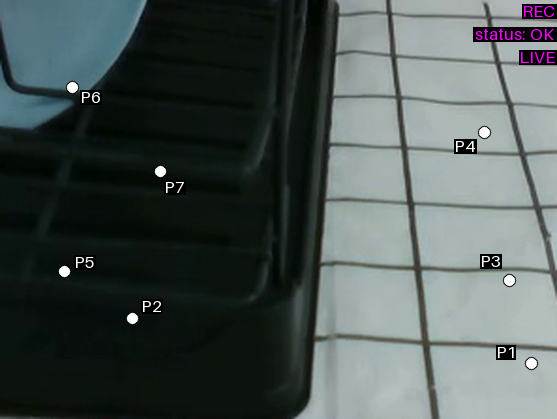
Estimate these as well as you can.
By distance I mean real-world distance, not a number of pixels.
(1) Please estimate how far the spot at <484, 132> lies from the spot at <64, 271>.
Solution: 22 centimeters
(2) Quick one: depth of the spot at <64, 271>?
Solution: 38 centimeters
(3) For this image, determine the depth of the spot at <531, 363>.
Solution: 39 centimeters
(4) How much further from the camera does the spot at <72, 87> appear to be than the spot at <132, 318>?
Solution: 12 centimeters
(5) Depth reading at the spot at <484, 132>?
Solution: 52 centimeters
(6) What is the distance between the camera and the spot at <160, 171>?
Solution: 44 centimeters
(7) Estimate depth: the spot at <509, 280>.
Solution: 43 centimeters
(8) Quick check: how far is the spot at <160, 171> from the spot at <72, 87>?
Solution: 6 centimeters
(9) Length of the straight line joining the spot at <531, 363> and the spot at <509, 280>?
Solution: 5 centimeters
